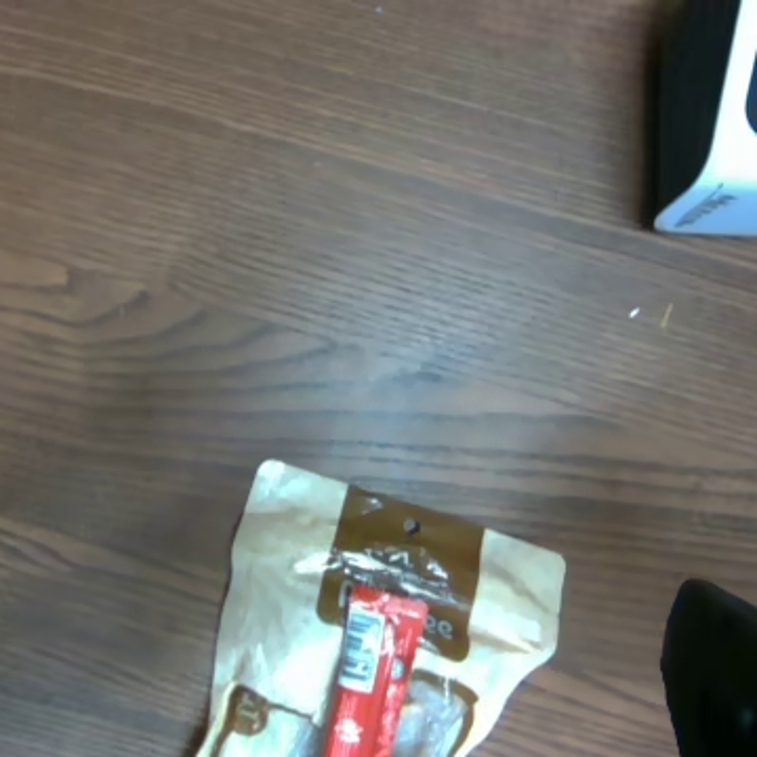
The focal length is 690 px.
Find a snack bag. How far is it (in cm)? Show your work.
Position in the image: (343, 554)
Edge pixels: (222, 606), (546, 660)
Size in pixels = √((546 - 222)² + (660 - 606)²) = 328 px
Actual size ≈ 15.3 cm
Distance = focal length · actual size / size in pixels = 690 · 15.3 / 328 = 32.2 cm
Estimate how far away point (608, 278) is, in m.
0.338
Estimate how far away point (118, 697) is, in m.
0.324
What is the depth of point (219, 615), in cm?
32.6
